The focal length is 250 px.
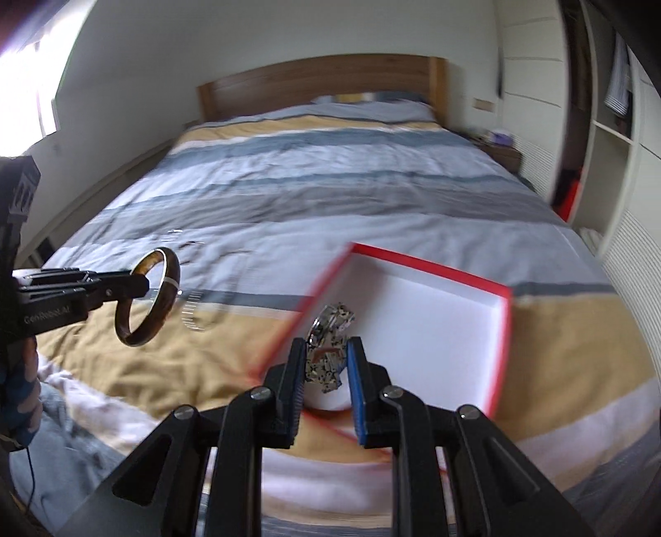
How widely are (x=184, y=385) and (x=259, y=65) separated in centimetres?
202.9

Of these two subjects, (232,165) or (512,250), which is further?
(232,165)

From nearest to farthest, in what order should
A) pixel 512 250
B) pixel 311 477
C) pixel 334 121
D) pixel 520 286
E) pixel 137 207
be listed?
pixel 311 477 < pixel 520 286 < pixel 512 250 < pixel 137 207 < pixel 334 121

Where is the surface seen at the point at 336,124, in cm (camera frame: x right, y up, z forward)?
(5.1, 82.7, 119.3)

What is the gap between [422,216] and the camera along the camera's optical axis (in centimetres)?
42.3

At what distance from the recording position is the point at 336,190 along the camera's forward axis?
1.804ft

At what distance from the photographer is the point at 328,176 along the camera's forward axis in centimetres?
63.0

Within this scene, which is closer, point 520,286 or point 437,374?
point 437,374

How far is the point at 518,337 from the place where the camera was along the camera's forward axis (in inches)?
8.87

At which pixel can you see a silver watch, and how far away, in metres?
(328,347), 0.122 metres

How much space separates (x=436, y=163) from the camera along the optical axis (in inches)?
26.53

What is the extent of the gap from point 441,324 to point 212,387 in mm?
265

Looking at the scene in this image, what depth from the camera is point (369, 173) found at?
2.050ft

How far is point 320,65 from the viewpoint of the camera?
1300 millimetres

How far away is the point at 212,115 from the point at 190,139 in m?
0.51

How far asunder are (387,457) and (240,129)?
1.65 metres

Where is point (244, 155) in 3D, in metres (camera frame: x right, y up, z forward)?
(-0.352, 0.526, 0.955)

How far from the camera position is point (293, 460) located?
6.73 inches
